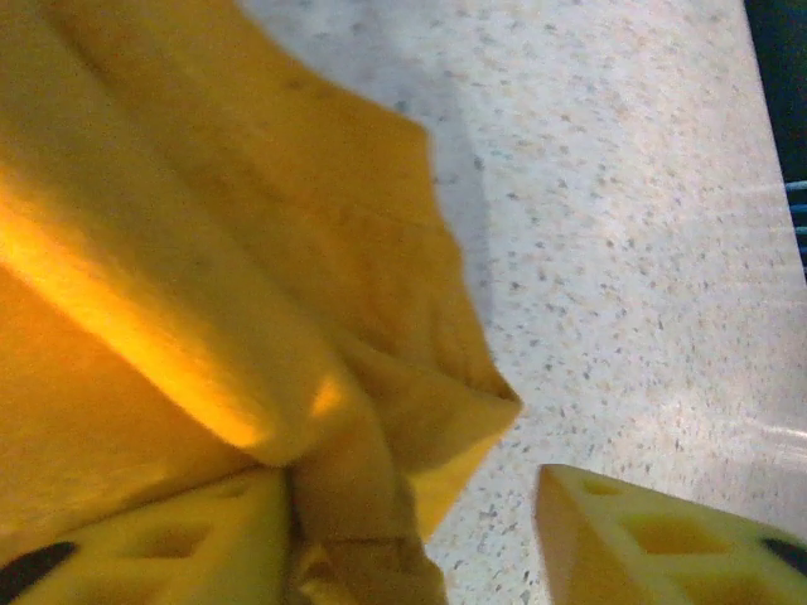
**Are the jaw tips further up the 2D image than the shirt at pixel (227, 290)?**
no

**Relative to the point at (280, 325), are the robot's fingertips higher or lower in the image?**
lower

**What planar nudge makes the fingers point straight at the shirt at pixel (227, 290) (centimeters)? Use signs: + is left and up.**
[3.0, 4.0]

